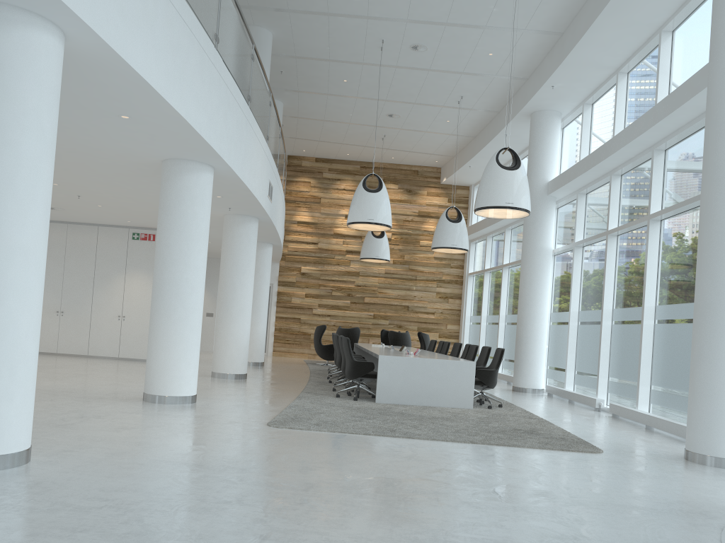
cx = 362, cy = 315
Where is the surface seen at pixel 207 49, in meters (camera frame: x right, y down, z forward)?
(-1.69, -2.90, 6.84)

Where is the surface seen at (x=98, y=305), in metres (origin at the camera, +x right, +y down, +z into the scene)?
(-6.08, -0.23, 14.47)

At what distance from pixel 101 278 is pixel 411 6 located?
354 inches

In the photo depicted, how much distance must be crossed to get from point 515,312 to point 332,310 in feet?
21.3

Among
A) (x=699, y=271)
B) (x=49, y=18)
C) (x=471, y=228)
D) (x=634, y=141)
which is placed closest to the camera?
(x=49, y=18)

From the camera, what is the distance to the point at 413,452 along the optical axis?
231 inches

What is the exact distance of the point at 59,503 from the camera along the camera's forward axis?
3583 millimetres

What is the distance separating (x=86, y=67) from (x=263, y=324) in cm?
1079

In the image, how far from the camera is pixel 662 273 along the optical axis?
949cm

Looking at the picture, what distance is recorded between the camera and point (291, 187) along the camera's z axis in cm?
2083

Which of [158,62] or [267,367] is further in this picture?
[267,367]

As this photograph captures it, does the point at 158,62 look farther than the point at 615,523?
Yes

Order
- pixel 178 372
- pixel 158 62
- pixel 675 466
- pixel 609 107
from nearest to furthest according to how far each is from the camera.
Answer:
pixel 158 62, pixel 675 466, pixel 178 372, pixel 609 107

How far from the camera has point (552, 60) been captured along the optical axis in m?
11.8

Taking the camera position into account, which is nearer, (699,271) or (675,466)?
(675,466)

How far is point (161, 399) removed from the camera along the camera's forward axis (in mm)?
7860

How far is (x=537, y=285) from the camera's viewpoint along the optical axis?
1352cm

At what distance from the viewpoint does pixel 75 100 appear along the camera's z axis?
598 centimetres

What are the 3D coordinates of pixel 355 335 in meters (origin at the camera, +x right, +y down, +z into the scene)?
(-0.20, 0.54, 16.54)

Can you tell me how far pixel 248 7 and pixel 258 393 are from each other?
6876 millimetres

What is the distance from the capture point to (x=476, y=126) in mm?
16641

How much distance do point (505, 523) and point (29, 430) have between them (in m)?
3.32

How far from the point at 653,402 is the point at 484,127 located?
381 inches
